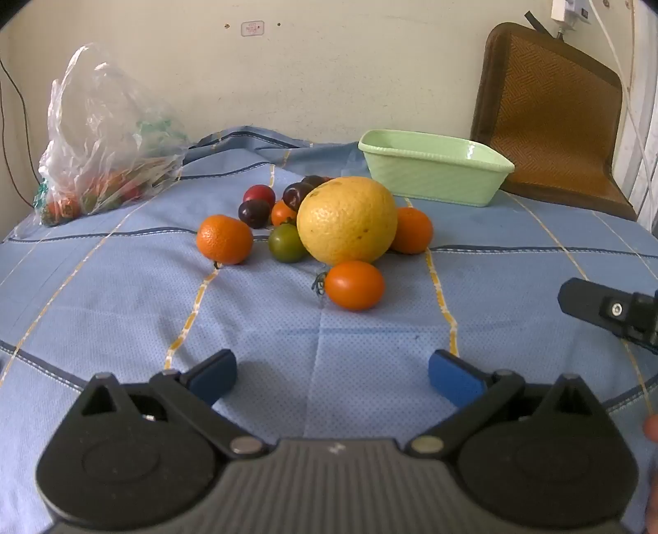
Compute the depth of the spot at <386, 98> in camera coordinates. (Unit: centimeters) Digits only. -> 40.2
Which one is more distant from the lens: the green tomato at <287, 242> or the spot at <552, 131>? -> spot at <552, 131>
What's the straight distance from the brown woven cushion at <551, 111> over to the spot at <383, 311> in centimeters? Digits only. -> 49.8
which one closer to camera, the big yellow citrus at <346, 221> or the light green basket at <436, 171>? -> big yellow citrus
